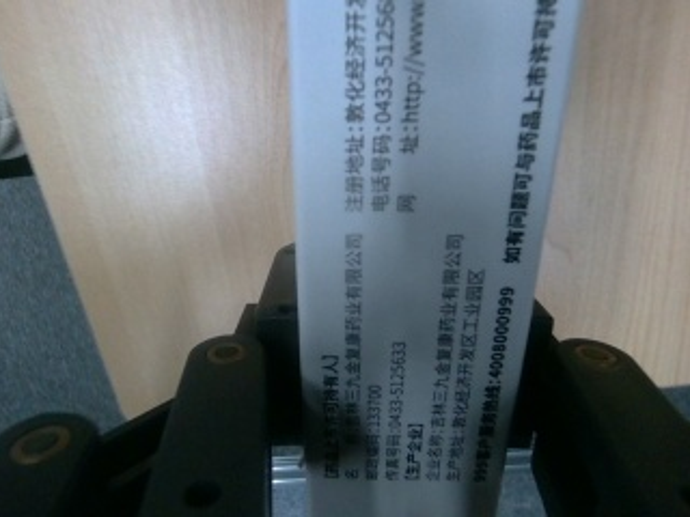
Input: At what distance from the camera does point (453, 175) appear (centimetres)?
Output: 6.0 centimetres
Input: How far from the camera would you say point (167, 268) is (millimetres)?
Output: 237 millimetres
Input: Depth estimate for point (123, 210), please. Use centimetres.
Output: 22.5 centimetres
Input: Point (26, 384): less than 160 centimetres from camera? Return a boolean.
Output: true
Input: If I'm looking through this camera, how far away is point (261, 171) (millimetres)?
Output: 220 millimetres
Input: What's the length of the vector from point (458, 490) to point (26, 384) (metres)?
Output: 1.166 metres
